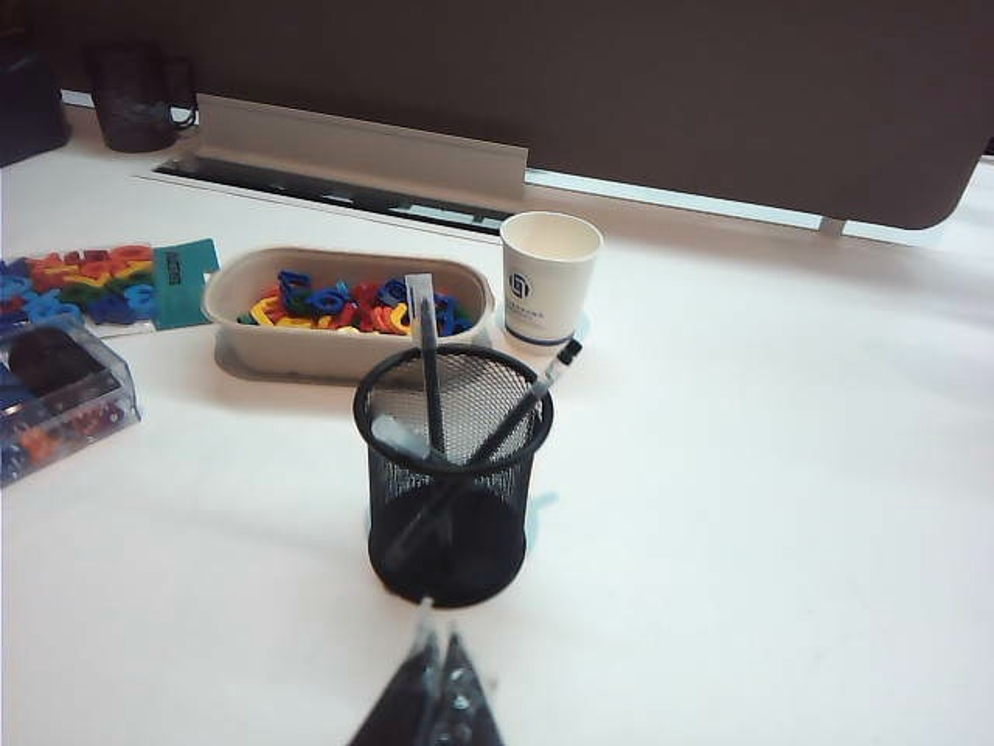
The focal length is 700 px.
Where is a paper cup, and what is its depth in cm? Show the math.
Location: (539, 294)
Opposite edges: (551, 212), (551, 344)
Size in pixels = 344 − 212 = 132 px
Actual size ≈ 9.7 cm
Distance from the camera = focal length × actual size ÷ size in pixels = 700 × 9.7 ÷ 132 = 51.4 cm
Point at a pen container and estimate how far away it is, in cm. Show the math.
Location: (446, 527)
Opposite edges: (453, 345), (453, 606)
Size in pixels = 606 − 345 = 261 px
Actual size ≈ 12.8 cm
Distance from the camera = focal length × actual size ÷ size in pixels = 700 × 12.8 ÷ 261 = 34.3 cm
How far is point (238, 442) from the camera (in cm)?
42.7
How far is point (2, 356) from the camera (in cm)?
41.9
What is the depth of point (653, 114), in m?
0.697
